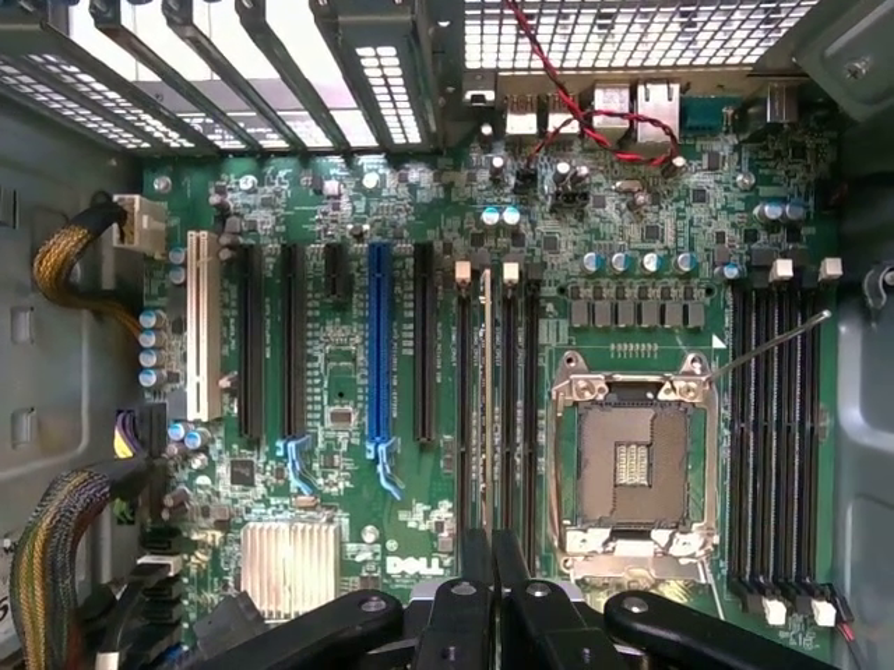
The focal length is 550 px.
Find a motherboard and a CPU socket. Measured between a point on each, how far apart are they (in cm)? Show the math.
Motherboard: pixel (421, 183), depth ≈ 25.6 cm
CPU socket: pixel (636, 468), depth ≈ 25.2 cm
Offset across the image ≈ 16.5 cm
Depth offset = 25.6 - 25.2 = 0.4 cm
Distance = √(offset across the image² + depth offset²) = √(16.5² + 0.4²) = 16.5 cm
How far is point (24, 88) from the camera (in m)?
0.187
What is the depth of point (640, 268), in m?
0.251
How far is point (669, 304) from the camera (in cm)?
24.5
